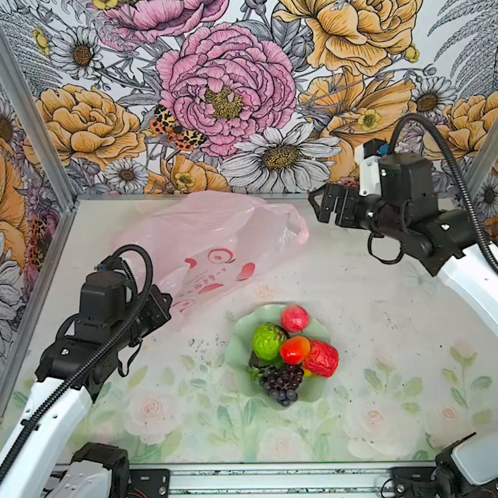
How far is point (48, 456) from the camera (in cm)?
46.4
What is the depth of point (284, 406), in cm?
79.3
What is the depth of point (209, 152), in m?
1.172
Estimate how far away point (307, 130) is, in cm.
112.0
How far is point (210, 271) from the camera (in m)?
1.051
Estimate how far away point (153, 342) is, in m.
0.944
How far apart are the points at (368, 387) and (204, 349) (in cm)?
36.4
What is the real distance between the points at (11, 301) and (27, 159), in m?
0.359
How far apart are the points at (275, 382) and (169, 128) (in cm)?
69.8
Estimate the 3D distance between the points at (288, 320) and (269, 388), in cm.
15.2
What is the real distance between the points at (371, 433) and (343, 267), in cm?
40.1
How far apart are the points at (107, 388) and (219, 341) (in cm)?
25.4
